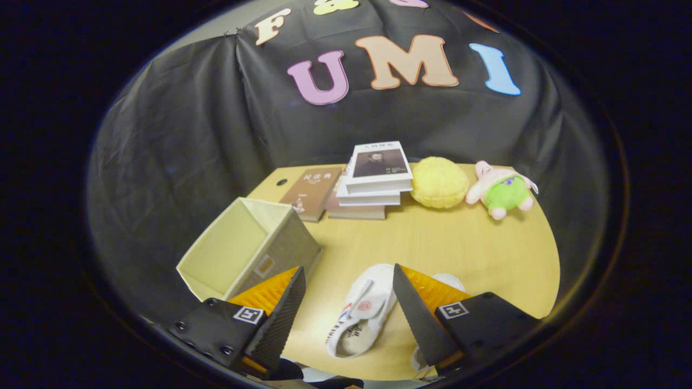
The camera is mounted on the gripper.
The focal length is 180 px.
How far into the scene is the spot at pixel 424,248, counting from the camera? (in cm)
35.9
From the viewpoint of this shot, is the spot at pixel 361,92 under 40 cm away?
No.
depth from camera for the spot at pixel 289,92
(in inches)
27.4
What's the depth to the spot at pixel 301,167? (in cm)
84.7
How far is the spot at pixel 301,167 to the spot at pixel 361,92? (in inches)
19.7
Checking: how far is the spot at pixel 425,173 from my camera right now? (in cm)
43.2
